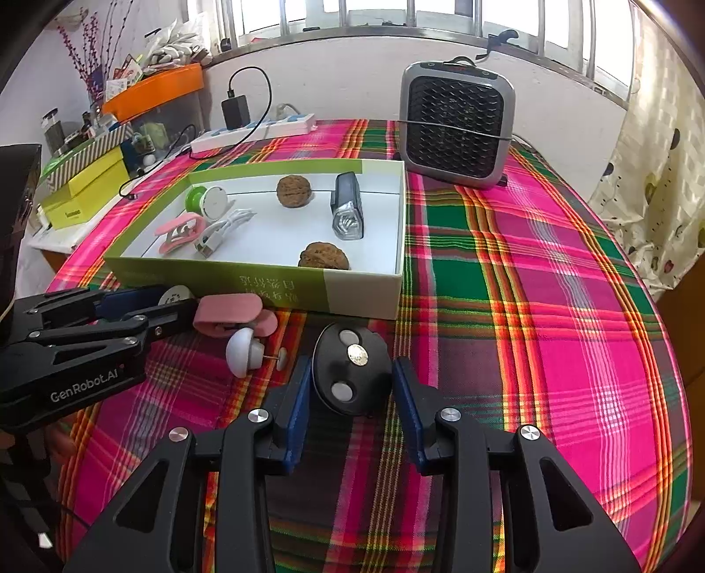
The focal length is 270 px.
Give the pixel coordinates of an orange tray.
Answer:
(154,91)

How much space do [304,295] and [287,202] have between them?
0.118m

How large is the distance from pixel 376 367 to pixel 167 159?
0.631 metres

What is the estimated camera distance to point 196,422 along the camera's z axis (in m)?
0.114

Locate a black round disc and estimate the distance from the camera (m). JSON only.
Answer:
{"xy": [350, 375], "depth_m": 0.112}

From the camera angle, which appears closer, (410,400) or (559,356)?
(410,400)

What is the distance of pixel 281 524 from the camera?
83 mm

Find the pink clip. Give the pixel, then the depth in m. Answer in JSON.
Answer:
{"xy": [229, 313], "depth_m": 0.133}

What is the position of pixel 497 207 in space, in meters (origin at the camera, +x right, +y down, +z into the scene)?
(0.143, -0.086, 0.227)

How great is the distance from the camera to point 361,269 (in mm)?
177

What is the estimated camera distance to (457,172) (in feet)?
0.784

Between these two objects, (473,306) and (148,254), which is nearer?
(473,306)

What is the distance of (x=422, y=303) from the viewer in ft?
0.520

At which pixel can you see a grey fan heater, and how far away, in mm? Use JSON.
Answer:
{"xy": [456, 124], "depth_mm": 205}

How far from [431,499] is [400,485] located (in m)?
0.016

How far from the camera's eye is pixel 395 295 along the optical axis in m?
0.135

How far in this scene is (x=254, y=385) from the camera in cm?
12.9

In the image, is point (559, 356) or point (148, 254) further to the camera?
point (148, 254)

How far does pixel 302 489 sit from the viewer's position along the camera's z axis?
0.312 ft

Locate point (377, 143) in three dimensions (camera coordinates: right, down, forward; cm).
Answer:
(3.9, -22.2, 35.2)

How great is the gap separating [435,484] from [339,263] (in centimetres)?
12.4

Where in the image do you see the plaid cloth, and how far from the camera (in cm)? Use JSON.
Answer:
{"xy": [551, 273], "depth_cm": 16.9}
